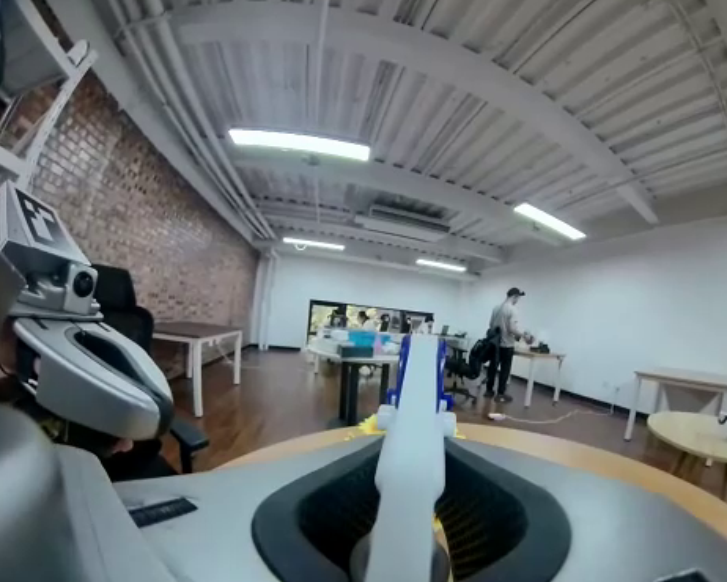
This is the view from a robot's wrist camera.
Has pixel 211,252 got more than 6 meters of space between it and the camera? no
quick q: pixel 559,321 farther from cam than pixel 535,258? no
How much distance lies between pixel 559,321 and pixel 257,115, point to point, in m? 5.39 meters
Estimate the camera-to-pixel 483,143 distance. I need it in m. 2.24 meters
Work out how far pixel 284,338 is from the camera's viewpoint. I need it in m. 5.88 meters
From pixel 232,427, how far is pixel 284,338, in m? 4.00 meters
